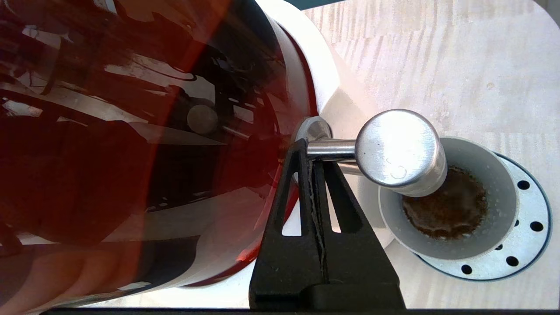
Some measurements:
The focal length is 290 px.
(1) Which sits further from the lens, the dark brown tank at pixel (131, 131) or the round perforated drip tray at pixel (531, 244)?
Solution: The round perforated drip tray is the more distant one.
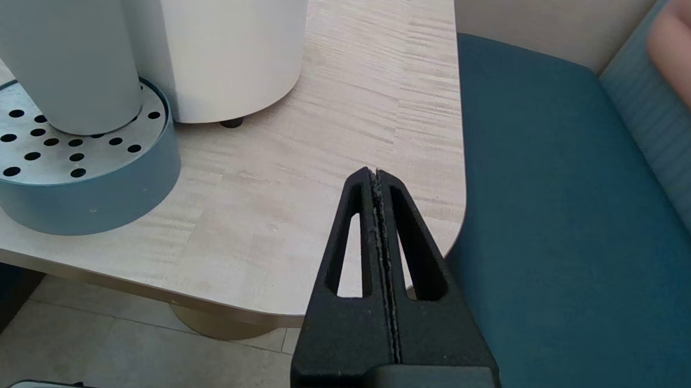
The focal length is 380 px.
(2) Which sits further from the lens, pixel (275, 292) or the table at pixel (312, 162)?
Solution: The table at pixel (312, 162) is the more distant one.
